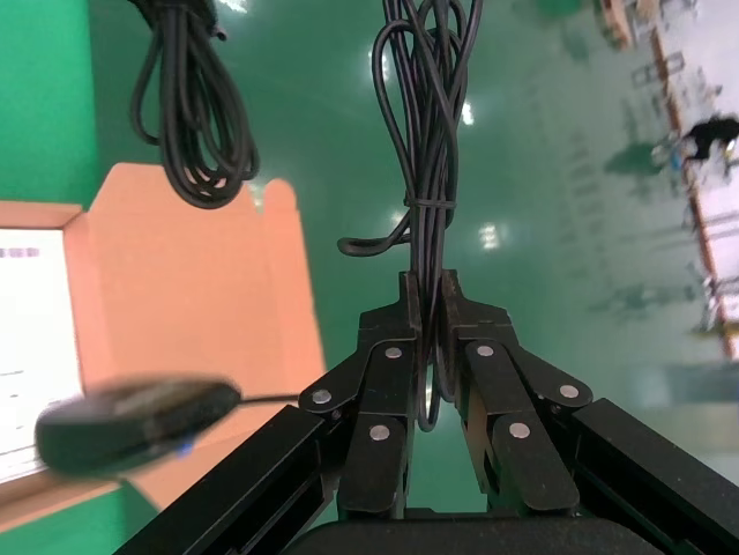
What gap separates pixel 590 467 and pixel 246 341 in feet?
1.583

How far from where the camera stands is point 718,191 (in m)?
3.486

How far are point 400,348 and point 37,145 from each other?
1.626 feet

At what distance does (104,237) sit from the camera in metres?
0.459

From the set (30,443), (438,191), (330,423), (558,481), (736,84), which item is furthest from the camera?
(736,84)

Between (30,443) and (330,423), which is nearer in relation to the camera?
(330,423)

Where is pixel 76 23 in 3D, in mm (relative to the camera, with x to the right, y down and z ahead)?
(-296, -257, 527)

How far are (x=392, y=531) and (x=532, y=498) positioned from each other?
22mm

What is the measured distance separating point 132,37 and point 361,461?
62.5cm

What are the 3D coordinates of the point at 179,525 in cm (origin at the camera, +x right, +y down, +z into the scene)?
(-2.7, 3.6, 7.3)

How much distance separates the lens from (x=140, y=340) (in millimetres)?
465

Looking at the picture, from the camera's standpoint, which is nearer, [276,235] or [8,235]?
[8,235]

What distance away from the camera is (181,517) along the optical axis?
7.5 cm

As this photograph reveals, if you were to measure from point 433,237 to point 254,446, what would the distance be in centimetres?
8.0

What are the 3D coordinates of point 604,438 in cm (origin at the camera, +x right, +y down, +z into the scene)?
(4.1, 2.8, 8.6)

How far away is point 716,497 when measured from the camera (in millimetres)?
71

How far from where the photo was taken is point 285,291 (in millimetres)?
588

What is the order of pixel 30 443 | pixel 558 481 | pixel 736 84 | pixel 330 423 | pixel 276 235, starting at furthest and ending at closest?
pixel 736 84 > pixel 276 235 > pixel 30 443 > pixel 330 423 > pixel 558 481

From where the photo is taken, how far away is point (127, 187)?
0.478m

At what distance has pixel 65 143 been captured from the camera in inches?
19.54

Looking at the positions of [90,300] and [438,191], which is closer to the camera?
[438,191]

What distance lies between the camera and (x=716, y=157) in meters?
3.498

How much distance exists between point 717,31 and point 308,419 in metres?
4.539
